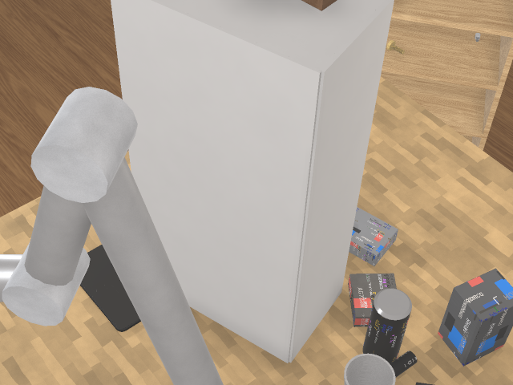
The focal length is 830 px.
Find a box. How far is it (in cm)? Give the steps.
Location: (371, 237)
Edges: (358, 257), (378, 219)
Size in the image = √((378 - 358)² + (257 - 219)²) = 43 px
Physical size ≈ 7.4 cm
Depth = focal length × physical size / size in the image = 830 × 7.4 / 43 = 142.8 cm
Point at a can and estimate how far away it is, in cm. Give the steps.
Location: (387, 324)
Edges: (369, 319), (405, 329)
Size in the image = √((405 - 369)² + (329 - 319)²) = 37 px
Physical size ≈ 5.1 cm
Depth = focal length × physical size / size in the image = 830 × 5.1 / 37 = 114.4 cm
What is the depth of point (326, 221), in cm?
107.3
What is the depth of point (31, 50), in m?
2.866
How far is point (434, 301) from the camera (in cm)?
132.3
